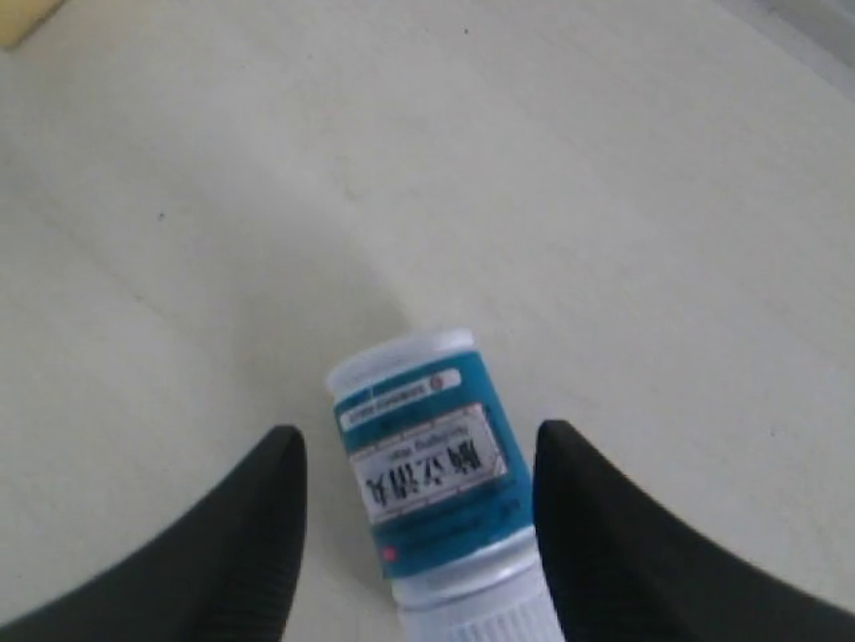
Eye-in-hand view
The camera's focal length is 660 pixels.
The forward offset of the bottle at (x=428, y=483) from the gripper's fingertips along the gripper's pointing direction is 1.1 cm.
